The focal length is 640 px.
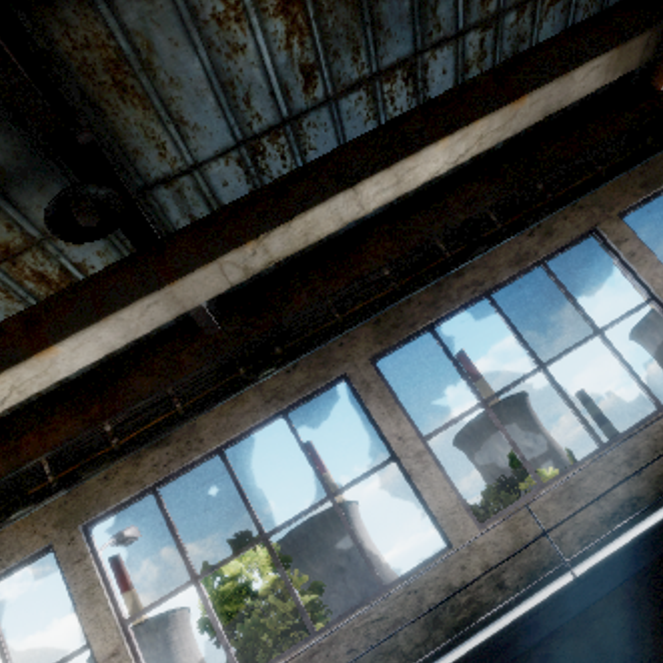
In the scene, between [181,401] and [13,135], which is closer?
[13,135]

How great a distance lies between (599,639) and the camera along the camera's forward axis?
652 centimetres

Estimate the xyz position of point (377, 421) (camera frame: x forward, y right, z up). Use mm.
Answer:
(8059, 626, -1162)

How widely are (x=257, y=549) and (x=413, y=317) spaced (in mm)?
17780

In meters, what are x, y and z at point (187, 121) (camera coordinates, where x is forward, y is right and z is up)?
(6.77, -1.37, 2.07)

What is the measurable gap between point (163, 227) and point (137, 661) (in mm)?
4952

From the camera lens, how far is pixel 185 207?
7.64 m

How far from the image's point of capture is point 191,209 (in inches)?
303

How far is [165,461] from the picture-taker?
8.33m

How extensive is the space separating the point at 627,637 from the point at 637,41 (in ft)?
20.5

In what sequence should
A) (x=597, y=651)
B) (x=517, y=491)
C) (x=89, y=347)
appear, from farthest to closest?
(x=517, y=491) → (x=597, y=651) → (x=89, y=347)

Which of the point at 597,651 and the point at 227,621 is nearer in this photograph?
the point at 597,651

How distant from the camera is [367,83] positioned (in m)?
7.44

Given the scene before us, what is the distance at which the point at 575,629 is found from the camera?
21.7 ft

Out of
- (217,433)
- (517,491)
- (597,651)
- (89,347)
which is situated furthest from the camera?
(517,491)

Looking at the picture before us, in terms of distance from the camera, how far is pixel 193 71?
6.38m

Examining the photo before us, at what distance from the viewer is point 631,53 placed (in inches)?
246

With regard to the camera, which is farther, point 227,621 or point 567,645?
point 227,621

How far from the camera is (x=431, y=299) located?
8664mm

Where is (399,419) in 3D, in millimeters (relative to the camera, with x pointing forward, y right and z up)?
(8015, 902, -1135)

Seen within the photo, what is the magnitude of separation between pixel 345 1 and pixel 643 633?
7301mm

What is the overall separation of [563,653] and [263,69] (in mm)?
6897

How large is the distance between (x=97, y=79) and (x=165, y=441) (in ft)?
14.2
